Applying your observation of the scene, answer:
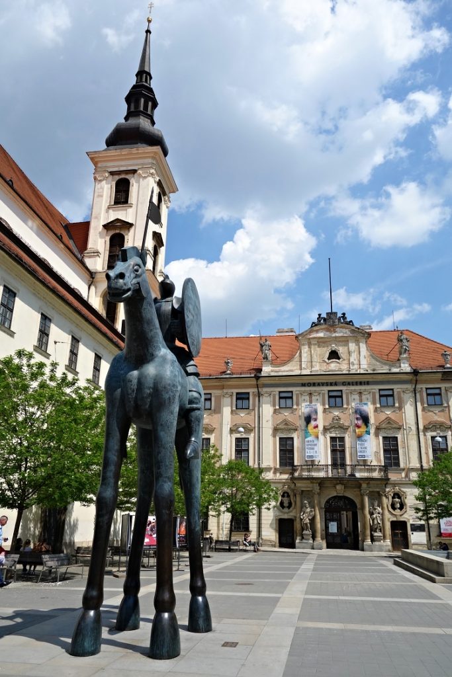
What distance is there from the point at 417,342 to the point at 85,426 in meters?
36.3

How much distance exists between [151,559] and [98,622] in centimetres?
1936

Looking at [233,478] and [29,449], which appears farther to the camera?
[233,478]

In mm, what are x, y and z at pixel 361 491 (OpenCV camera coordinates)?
(9965, 11308, 39250)

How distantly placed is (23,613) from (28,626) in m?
1.49

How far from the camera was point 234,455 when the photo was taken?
42594 millimetres

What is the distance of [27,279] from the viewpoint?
22594 millimetres

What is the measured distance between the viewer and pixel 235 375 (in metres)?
44.4

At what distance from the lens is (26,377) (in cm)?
1772

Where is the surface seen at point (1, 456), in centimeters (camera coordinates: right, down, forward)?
(-682, 359, 1617)

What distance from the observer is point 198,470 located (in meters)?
8.33

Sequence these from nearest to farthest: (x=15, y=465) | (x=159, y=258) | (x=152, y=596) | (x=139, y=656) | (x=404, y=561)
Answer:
(x=139, y=656) < (x=152, y=596) < (x=15, y=465) < (x=404, y=561) < (x=159, y=258)

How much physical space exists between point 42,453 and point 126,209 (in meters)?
29.7

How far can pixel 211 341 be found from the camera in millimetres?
52438

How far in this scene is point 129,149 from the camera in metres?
43.5

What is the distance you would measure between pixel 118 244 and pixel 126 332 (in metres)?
35.4

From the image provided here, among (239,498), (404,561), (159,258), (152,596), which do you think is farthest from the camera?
(159,258)

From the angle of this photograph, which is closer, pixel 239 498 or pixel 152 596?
pixel 152 596

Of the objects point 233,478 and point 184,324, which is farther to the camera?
point 233,478

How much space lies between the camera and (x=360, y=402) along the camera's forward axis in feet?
139

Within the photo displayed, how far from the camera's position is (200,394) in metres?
8.30

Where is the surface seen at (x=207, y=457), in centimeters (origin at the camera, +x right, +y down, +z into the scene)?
(-119, 767, 3412)

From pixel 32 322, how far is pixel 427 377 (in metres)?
30.8
